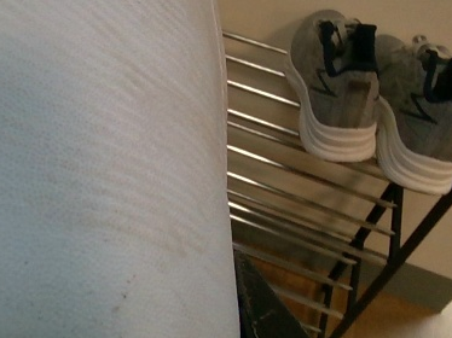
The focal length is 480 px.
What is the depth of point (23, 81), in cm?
6.6
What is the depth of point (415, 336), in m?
0.839
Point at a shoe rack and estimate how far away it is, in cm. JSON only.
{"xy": [328, 229], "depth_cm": 85.0}
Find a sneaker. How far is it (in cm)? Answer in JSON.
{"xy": [330, 70], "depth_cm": 50.4}
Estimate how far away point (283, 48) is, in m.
0.585
